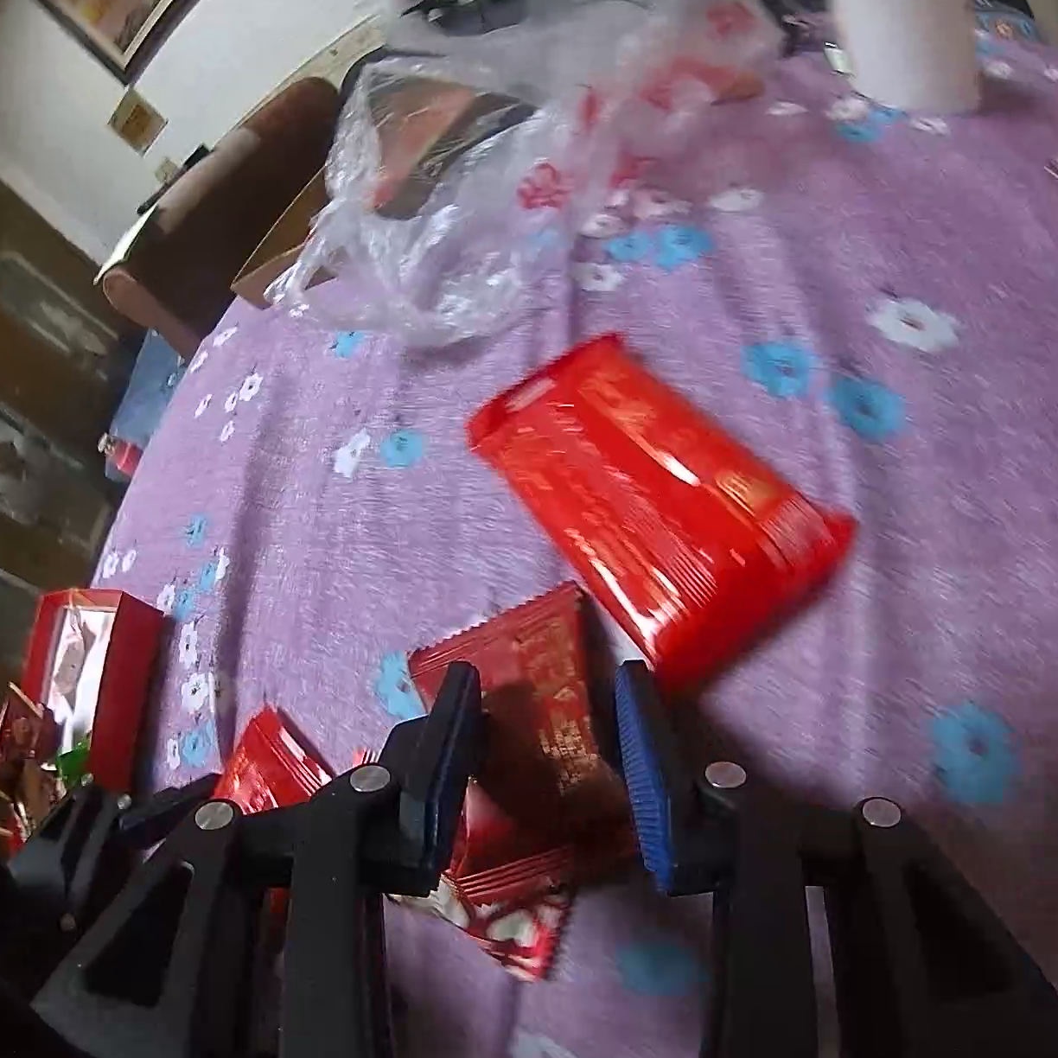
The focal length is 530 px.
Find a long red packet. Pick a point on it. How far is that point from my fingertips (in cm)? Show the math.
Where the fingertips would meet: pixel (549, 687), depth: about 12.9 cm
Long red packet: pixel (653, 498), depth: about 12.9 cm
Forward = object depth - fingertip depth = 12.9 - 12.9 = 0.0 cm
Right of the fingertips: about 2.6 cm
Down from the fingertips: about -4.7 cm
Total distance = sqrt(forward^2 + right^2 + down^2) = sqrt(0.0^2 + 2.6^2 + (-4.7)^2) = 5.4 cm
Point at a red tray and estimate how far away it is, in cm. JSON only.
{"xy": [117, 680], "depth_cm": 20.8}
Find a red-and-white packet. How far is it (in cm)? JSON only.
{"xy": [511, 927], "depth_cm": 10.8}
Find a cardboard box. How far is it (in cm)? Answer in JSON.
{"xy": [272, 247], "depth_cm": 38.5}
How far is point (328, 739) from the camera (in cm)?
16.2
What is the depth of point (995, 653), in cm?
8.8
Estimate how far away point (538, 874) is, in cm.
9.7
